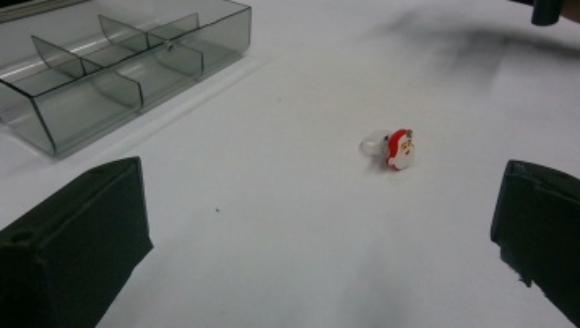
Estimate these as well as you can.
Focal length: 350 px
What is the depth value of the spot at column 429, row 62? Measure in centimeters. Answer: 33.9 cm
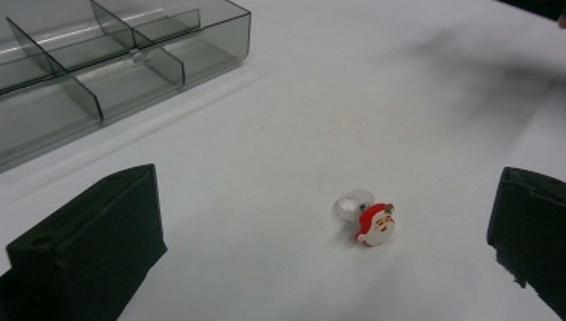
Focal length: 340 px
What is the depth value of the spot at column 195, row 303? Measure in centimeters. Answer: 14.7 cm
